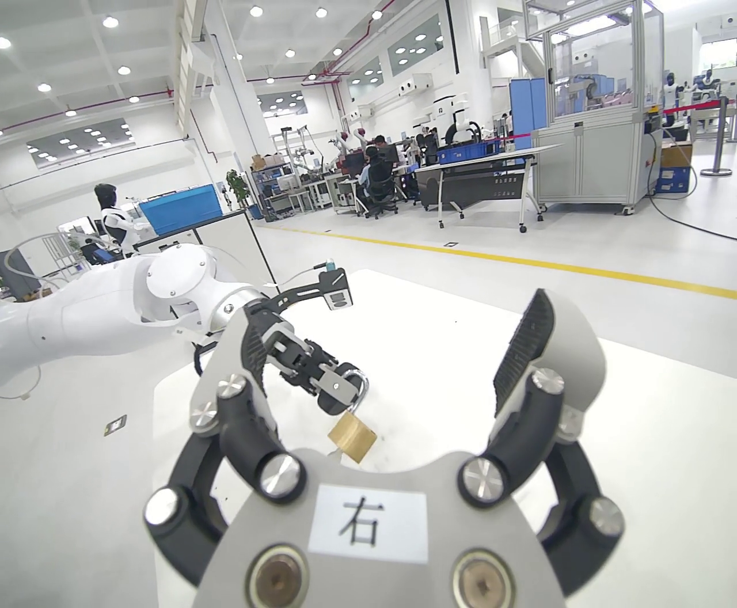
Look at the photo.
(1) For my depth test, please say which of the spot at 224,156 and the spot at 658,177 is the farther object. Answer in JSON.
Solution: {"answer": "spot at 224,156"}
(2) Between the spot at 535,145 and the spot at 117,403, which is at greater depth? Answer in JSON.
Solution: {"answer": "spot at 535,145"}
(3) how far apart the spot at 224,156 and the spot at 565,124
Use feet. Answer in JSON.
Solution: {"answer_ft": 20.5}
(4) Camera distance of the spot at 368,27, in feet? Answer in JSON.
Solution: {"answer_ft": 17.3}
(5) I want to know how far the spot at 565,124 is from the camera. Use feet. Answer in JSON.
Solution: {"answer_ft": 8.1}
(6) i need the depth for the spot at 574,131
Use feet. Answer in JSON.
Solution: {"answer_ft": 8.0}
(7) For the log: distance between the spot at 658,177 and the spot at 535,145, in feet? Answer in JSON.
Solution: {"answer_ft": 4.0}
